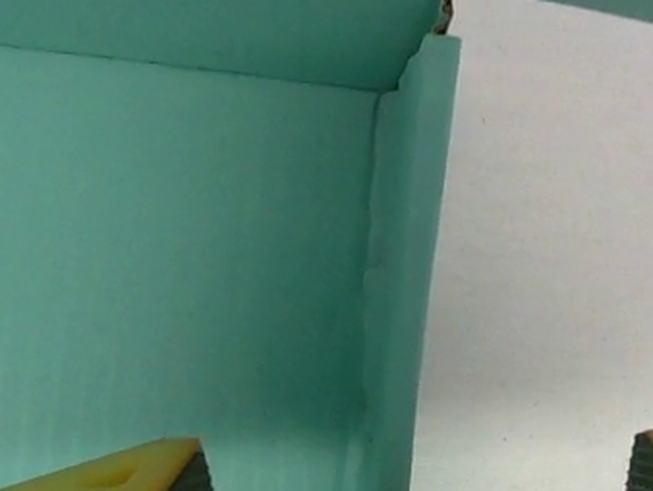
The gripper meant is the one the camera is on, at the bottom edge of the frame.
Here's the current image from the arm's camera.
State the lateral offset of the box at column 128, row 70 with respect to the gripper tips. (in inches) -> left 2.1
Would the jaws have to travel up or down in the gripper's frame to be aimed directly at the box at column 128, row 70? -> up
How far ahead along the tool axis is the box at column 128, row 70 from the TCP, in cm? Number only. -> 6.3
